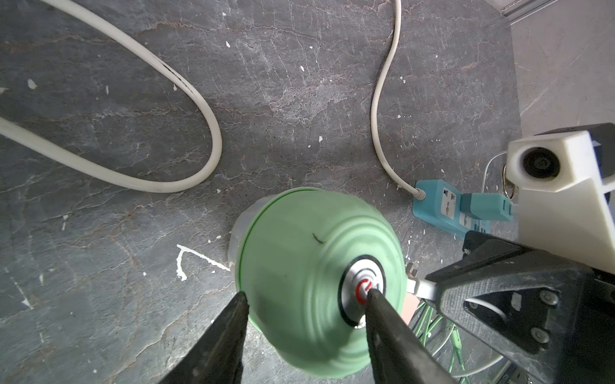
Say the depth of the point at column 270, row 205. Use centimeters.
That's 11.5 cm.
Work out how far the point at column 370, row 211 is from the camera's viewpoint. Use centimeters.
Roughly 10.8 cm from the viewpoint.
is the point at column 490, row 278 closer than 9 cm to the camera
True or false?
false
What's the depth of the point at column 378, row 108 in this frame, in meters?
Approximately 0.275 m.
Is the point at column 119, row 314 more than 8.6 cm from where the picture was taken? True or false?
true
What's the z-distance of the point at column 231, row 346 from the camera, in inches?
Around 3.0 in.
